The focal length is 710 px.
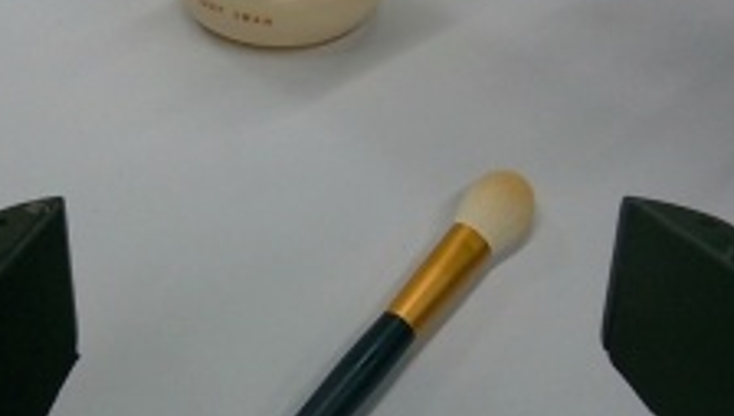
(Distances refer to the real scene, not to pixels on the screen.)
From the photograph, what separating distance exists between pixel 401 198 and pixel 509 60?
0.358 ft

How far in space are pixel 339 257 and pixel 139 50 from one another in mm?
152

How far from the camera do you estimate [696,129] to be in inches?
12.35

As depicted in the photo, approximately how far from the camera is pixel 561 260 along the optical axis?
254 millimetres

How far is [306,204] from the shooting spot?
0.262 m

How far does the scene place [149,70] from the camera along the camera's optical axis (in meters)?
0.310

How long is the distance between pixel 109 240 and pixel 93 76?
0.101 metres

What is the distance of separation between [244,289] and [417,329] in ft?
0.189

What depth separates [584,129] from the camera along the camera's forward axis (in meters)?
0.307

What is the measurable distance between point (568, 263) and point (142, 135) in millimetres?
168

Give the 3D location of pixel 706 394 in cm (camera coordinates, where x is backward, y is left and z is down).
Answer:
(-8.8, -3.9, 2.2)

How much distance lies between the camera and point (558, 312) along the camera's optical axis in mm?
238

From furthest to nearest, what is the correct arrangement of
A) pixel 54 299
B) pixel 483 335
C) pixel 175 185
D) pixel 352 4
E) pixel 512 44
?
pixel 512 44 > pixel 352 4 > pixel 175 185 > pixel 483 335 > pixel 54 299

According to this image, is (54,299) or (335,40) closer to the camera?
(54,299)

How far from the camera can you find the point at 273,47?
1.083 ft

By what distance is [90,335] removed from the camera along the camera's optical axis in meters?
0.213

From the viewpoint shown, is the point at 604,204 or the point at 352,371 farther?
the point at 604,204

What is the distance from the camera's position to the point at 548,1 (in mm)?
379

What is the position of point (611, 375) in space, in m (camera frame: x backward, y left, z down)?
(-0.225, -0.072, 0.050)

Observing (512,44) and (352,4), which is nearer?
(352,4)

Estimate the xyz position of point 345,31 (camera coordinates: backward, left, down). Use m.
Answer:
(-0.332, 0.011, -0.083)

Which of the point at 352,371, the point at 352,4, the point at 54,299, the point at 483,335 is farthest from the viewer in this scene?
the point at 352,4
